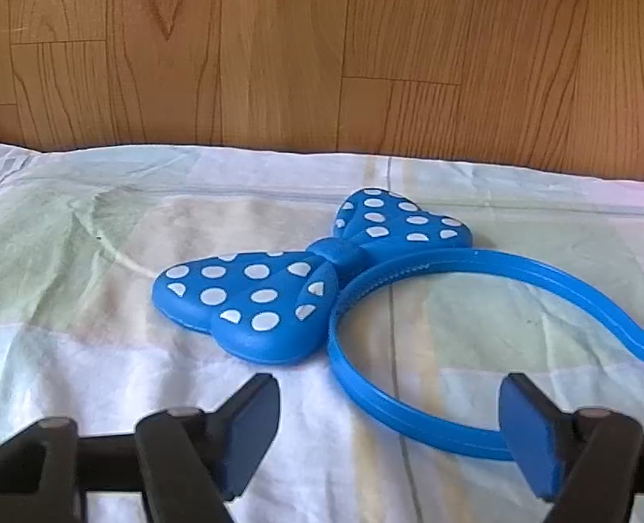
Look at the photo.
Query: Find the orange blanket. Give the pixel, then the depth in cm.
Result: The camera can't see the orange blanket from here.
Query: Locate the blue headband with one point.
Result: (402, 293)
